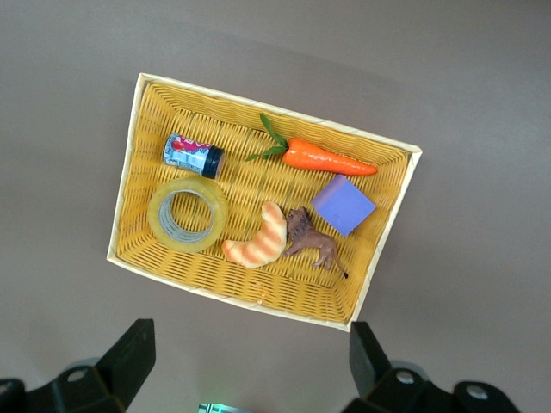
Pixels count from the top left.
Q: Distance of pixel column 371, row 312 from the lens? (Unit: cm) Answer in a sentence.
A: Looking through the camera, pixel column 371, row 312 is about 56.4cm away.
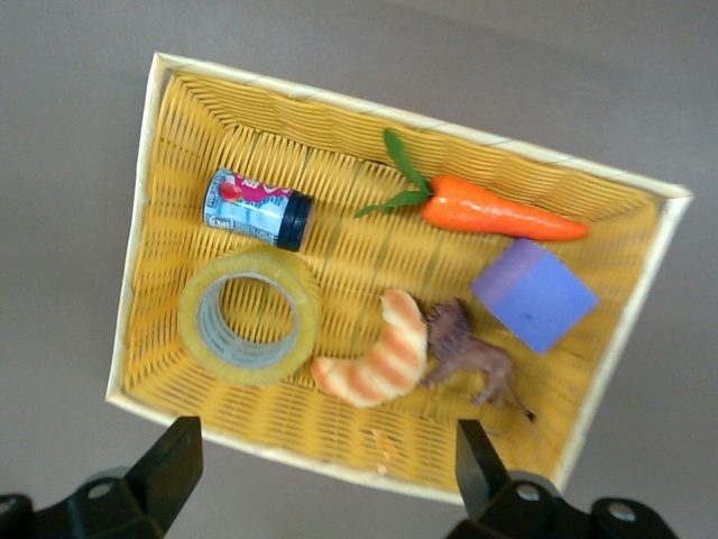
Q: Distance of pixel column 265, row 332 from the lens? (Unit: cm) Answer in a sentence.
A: Looking through the camera, pixel column 265, row 332 is about 40.3cm away.
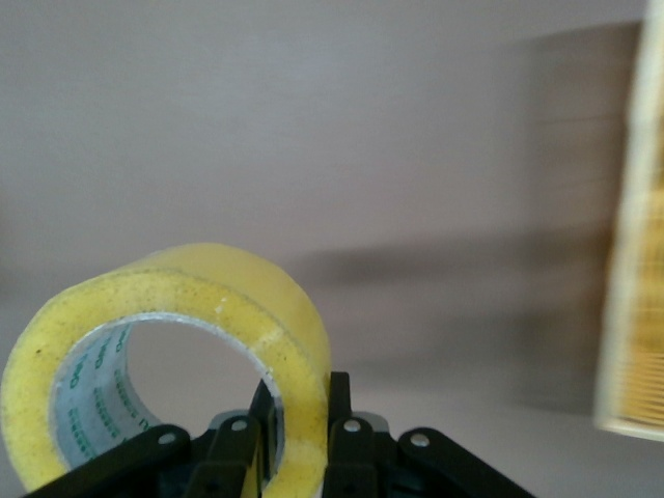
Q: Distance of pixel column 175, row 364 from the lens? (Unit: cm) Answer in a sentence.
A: Looking through the camera, pixel column 175, row 364 is about 37.6cm away.
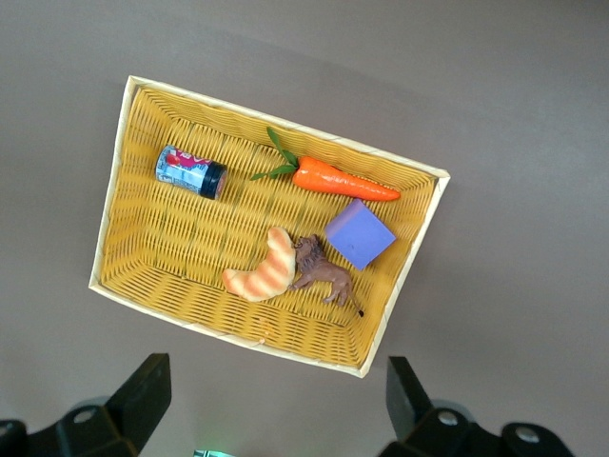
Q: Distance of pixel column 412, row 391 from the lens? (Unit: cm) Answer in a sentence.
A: Looking through the camera, pixel column 412, row 391 is about 11.9cm away.
